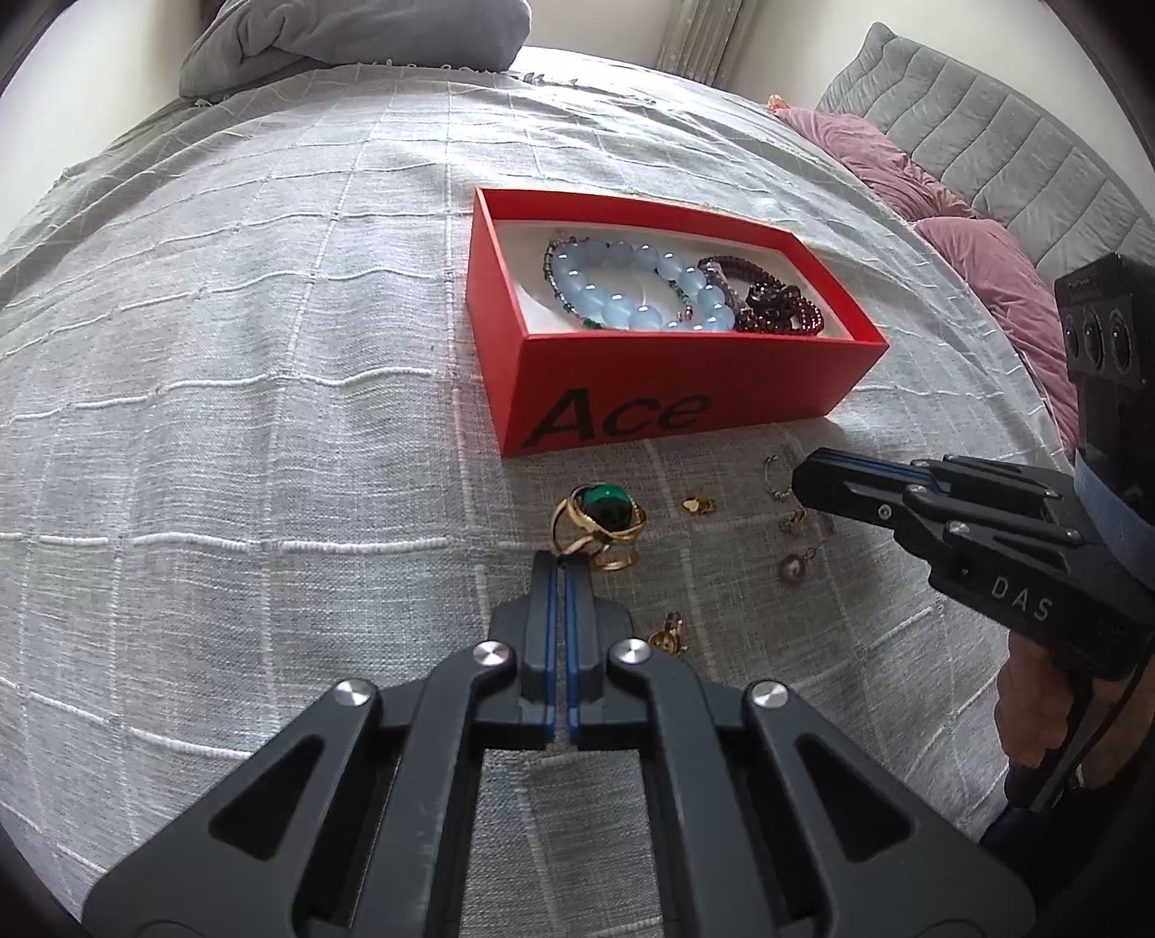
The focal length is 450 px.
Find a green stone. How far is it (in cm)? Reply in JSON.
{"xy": [607, 503], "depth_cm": 11.9}
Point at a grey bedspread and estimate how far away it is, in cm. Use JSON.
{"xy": [258, 493], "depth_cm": 12.7}
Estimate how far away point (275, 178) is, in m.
0.234
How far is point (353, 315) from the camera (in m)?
0.177
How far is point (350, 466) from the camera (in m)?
0.141
